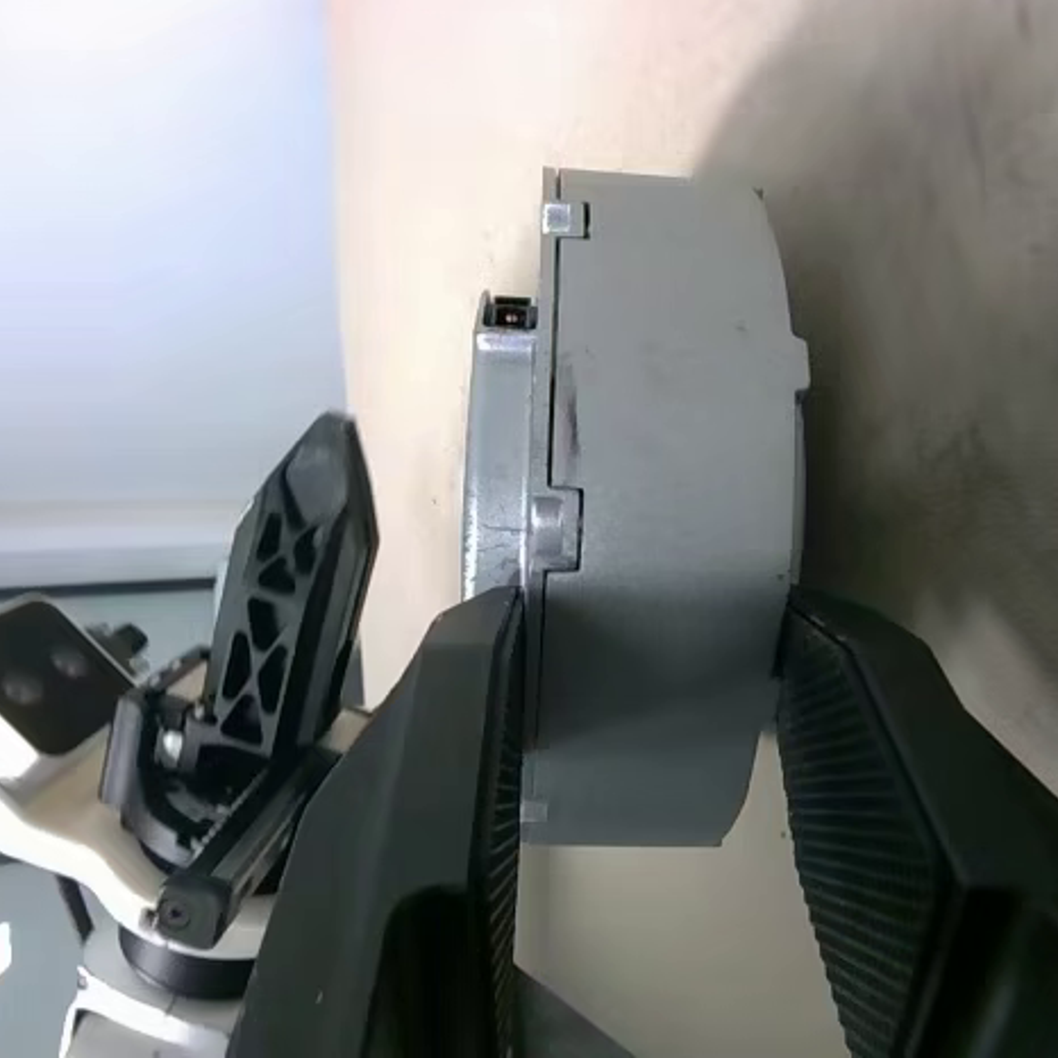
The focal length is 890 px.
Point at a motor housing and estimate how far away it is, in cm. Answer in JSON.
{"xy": [664, 491], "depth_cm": 8.5}
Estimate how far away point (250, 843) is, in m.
0.17
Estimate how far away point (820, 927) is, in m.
0.08
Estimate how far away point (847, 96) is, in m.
0.11
